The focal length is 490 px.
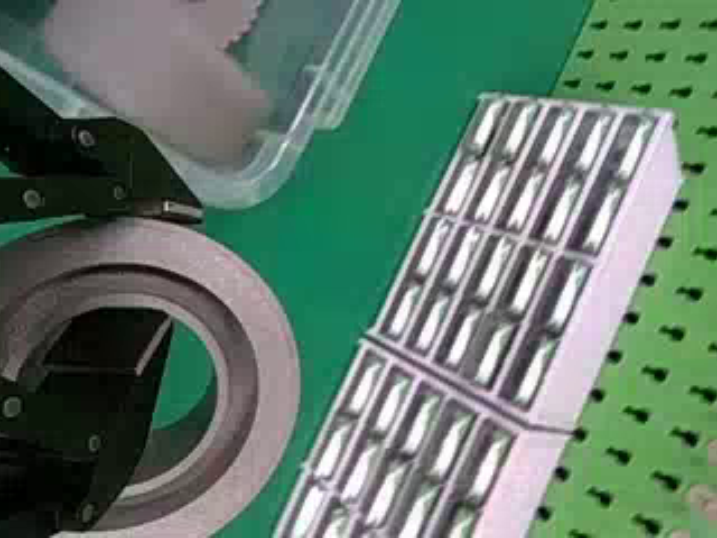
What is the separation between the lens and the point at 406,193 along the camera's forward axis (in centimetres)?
56.0

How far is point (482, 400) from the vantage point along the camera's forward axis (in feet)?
1.530

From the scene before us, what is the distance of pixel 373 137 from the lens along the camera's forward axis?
50.1 centimetres

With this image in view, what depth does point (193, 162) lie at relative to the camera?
239 millimetres

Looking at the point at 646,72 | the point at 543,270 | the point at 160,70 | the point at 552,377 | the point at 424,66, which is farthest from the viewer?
the point at 646,72

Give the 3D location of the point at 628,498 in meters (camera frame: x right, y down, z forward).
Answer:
(0.291, 0.248, 0.494)

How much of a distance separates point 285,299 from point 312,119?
24.0 centimetres

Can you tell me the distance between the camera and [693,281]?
1.704 ft

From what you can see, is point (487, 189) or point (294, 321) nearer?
point (294, 321)

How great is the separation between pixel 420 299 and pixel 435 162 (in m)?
0.167

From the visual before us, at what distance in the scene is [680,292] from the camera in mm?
526

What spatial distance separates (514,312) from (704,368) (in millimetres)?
226

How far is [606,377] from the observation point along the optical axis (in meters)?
0.544

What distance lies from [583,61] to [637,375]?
0.462 metres

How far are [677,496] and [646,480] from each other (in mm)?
31

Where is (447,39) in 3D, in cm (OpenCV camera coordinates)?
(9.8, -25.5, 53.0)

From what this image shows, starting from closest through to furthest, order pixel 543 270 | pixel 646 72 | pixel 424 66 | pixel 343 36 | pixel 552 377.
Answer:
pixel 343 36 → pixel 552 377 → pixel 543 270 → pixel 424 66 → pixel 646 72

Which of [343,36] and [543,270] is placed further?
[543,270]

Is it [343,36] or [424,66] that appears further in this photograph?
[424,66]

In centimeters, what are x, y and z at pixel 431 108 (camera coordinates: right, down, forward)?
(8.4, -18.2, 54.7)

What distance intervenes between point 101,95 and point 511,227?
1.333ft

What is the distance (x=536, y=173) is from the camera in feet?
1.672

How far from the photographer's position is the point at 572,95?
2.252 ft
